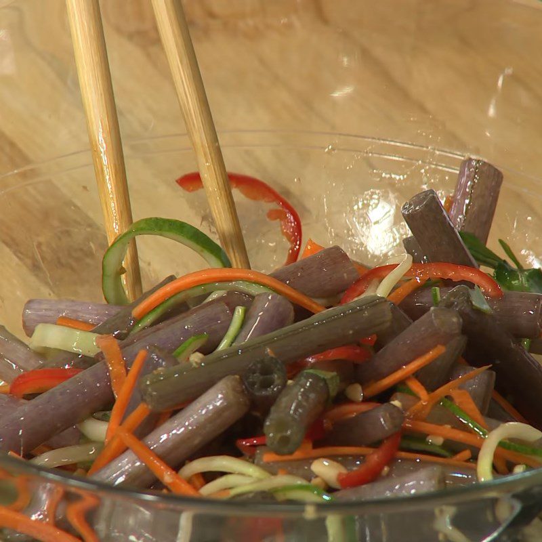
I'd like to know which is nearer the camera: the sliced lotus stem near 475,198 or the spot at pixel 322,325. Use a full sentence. Comparing the sliced lotus stem near 475,198 and the spot at pixel 322,325, the smaller distance from the camera belongs to the spot at pixel 322,325.
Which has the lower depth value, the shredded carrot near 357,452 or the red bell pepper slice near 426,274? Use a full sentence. Weighing the shredded carrot near 357,452 against the red bell pepper slice near 426,274 for camera distance, the nearer is the shredded carrot.
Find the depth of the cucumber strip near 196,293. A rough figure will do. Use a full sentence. The cucumber strip near 196,293 is at a depth of 34cm.
